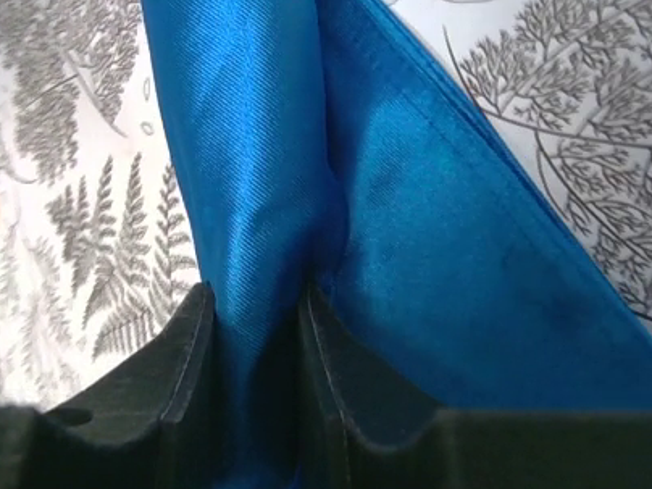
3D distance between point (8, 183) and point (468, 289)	226 mm
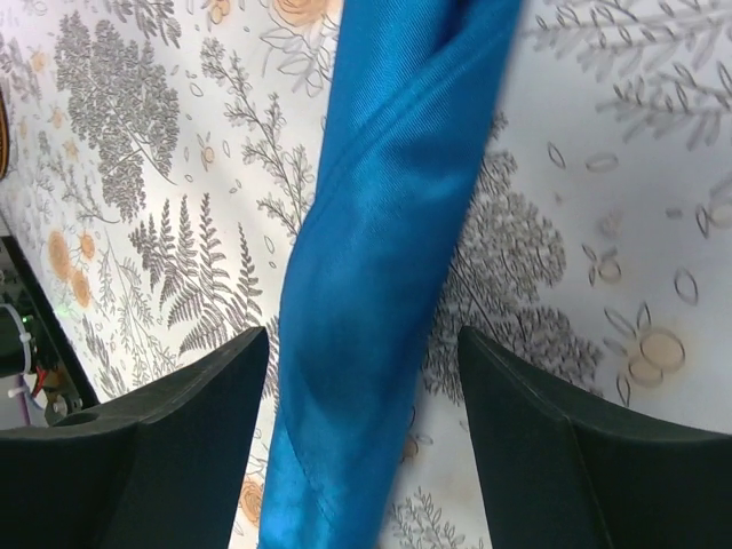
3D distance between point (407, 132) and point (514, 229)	44 mm
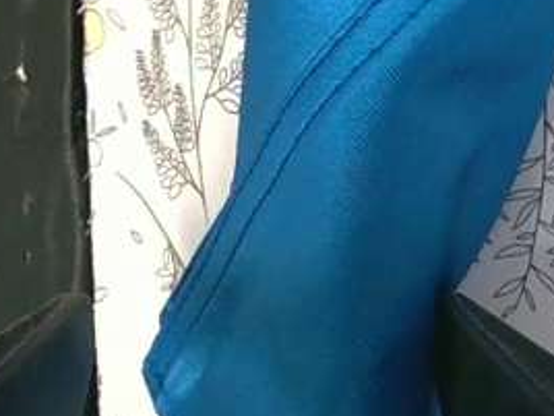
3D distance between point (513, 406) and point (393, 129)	45 mm
